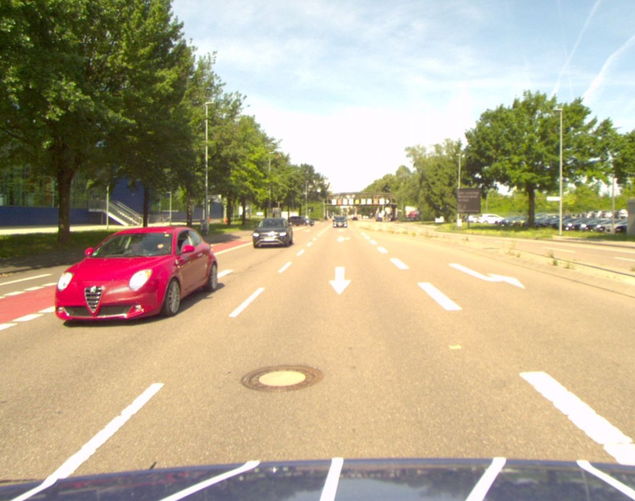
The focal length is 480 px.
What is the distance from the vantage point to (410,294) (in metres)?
9.63

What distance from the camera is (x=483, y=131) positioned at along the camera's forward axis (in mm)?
42978

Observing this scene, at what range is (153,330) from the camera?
754 cm

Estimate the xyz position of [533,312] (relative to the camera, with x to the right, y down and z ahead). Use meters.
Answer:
(3.48, 0.98, 7.55)

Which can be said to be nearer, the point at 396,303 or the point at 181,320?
the point at 181,320

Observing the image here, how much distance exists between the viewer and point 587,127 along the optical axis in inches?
1719

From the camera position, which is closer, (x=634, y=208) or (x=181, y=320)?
(x=181, y=320)

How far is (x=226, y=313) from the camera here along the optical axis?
8679 millimetres

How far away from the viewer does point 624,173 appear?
84.5ft

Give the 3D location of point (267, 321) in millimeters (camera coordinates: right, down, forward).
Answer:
(-766, 1127, 7901)

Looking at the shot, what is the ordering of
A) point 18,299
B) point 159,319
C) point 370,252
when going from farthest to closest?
point 370,252 → point 18,299 → point 159,319

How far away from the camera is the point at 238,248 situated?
2573 centimetres

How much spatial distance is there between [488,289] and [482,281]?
112 cm

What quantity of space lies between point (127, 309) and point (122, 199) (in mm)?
58993

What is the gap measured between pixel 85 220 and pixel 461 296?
52.0 metres

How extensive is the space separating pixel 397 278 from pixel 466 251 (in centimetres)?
794

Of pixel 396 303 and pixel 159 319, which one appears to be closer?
pixel 159 319

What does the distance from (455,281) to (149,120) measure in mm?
18951

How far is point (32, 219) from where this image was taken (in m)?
44.3

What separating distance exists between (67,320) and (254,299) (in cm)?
367

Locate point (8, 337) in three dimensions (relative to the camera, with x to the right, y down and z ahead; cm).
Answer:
(-454, 127, 743)

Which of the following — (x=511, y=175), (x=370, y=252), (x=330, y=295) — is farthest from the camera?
(x=511, y=175)

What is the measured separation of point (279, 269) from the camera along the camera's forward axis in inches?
610
